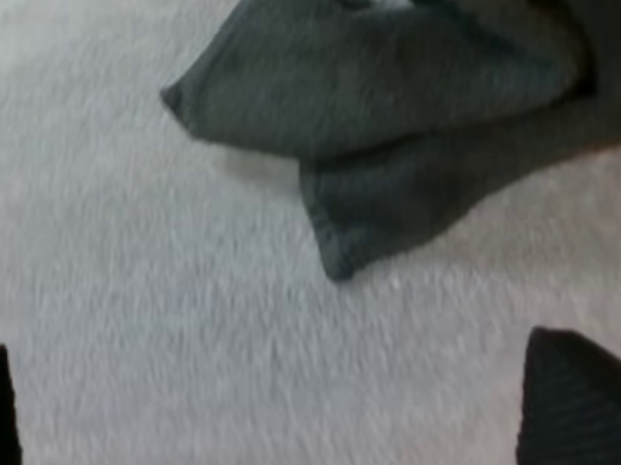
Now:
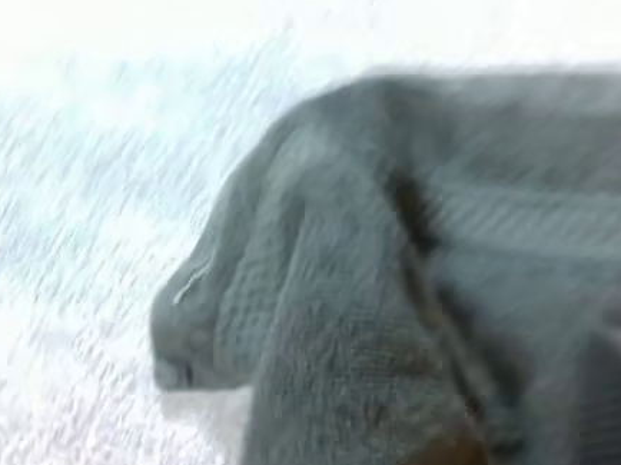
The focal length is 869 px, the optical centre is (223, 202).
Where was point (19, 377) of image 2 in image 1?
out of view
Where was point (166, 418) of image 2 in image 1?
out of view
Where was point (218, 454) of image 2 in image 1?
out of view
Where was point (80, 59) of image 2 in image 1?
out of view
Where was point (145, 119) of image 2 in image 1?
out of view
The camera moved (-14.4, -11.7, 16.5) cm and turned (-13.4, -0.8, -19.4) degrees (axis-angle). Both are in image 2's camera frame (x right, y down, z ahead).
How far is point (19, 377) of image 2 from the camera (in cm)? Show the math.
Match in image 1: out of view, so can't triangulate
Depth ≈ 37.9 cm
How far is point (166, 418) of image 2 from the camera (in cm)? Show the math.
Match in image 1: out of view, so can't triangulate
Depth ≈ 33.9 cm
